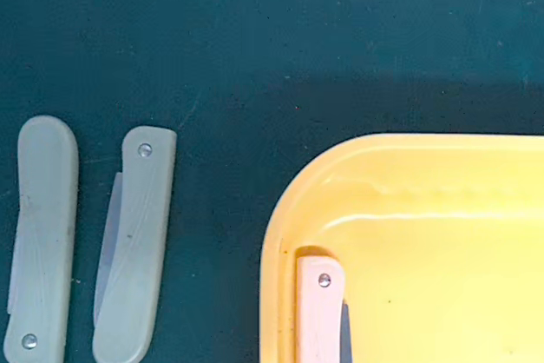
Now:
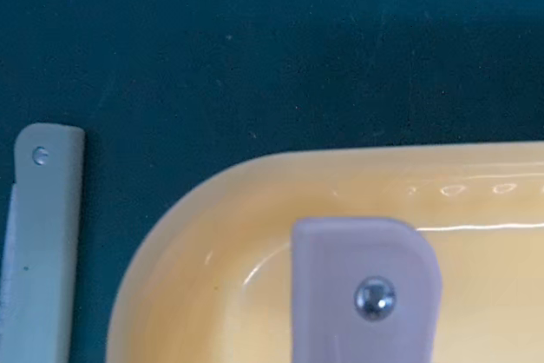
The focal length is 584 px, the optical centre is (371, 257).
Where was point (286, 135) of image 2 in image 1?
hidden
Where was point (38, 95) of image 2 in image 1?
[134, 108]
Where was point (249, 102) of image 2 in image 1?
[304, 125]
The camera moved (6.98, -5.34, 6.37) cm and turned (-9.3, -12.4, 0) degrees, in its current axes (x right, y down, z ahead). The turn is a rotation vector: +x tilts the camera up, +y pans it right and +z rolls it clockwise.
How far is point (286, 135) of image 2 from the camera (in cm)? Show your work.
In image 1: hidden, so can't triangulate
Estimated depth ≈ 20.2 cm
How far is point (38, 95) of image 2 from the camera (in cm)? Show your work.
In image 1: (134, 108)
Lens distortion: small, but non-square pixels can throw off triangulation
Estimated depth ≈ 20.4 cm
